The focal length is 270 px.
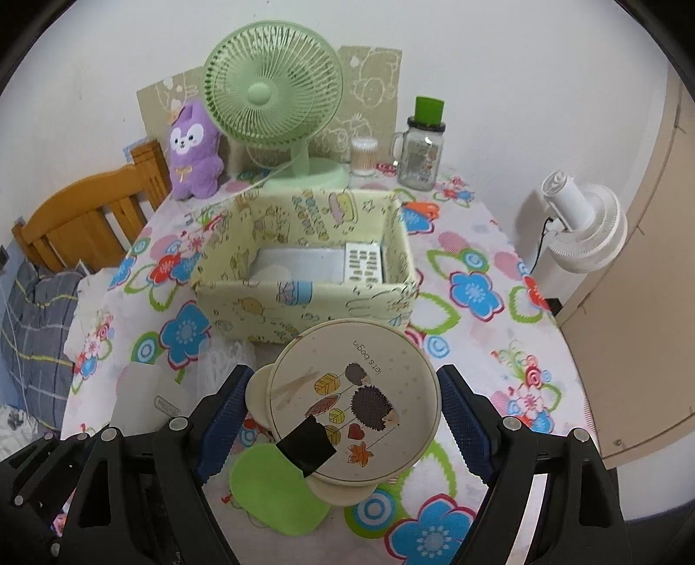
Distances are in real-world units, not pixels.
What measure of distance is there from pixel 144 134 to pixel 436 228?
700 mm

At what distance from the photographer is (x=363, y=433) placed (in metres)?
0.094

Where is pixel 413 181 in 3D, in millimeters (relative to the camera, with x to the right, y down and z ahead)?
(132, -226, 473)

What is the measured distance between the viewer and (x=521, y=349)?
0.894 feet

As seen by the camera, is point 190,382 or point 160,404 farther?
point 190,382

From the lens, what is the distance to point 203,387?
24.4cm

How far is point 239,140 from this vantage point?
0.353 m

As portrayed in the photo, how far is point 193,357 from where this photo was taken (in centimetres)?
26.6

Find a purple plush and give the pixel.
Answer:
(193, 152)

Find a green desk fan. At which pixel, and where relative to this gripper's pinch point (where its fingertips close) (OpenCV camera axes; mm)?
(269, 100), offset (-102, -300, 147)

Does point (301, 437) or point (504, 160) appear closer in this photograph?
point (301, 437)

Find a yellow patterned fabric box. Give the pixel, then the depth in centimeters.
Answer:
(304, 304), 21.5 centimeters

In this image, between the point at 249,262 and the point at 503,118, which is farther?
the point at 503,118

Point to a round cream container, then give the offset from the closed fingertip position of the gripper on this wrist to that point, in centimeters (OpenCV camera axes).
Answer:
(352, 391), offset (0.2, 0.1, -2.6)

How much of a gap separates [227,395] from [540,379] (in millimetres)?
323

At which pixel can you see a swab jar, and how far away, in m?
[363,157], 0.490 m

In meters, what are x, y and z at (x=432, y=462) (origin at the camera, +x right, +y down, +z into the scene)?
(0.080, 0.152, 0.203)

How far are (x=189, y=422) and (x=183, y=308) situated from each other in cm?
29.1

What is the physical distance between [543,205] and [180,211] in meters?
1.025

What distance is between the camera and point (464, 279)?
342 millimetres

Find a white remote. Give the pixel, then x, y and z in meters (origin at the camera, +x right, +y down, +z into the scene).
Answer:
(364, 263), at (0.022, -0.041, 0.317)

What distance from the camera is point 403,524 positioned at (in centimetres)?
16.7

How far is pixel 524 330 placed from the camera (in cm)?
28.8
